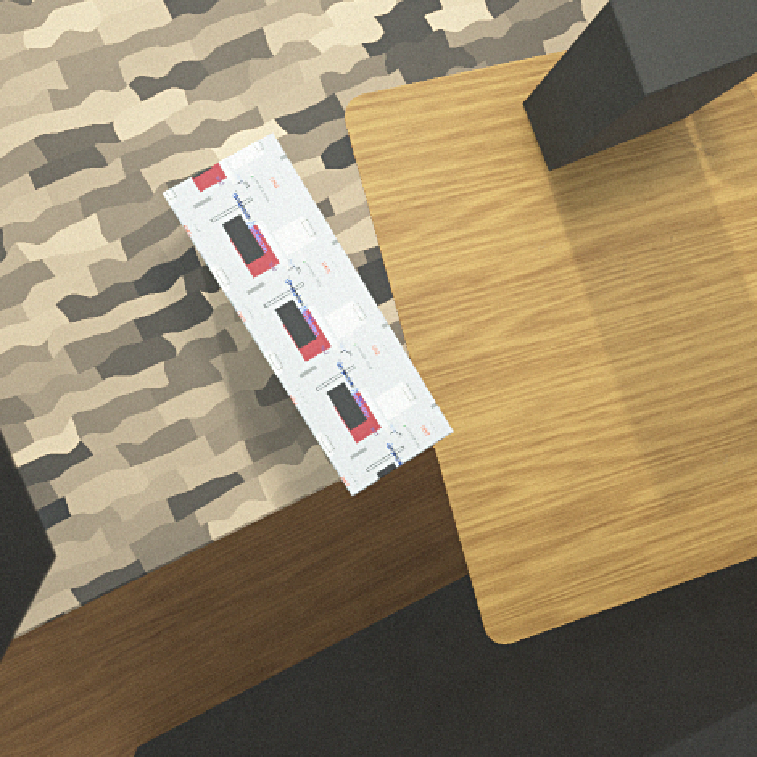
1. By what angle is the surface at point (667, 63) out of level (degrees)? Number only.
0
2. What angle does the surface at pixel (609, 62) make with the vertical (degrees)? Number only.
0
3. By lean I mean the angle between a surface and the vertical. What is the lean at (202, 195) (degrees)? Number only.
90
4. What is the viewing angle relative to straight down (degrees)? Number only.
6
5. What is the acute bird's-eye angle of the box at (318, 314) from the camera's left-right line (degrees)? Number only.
59
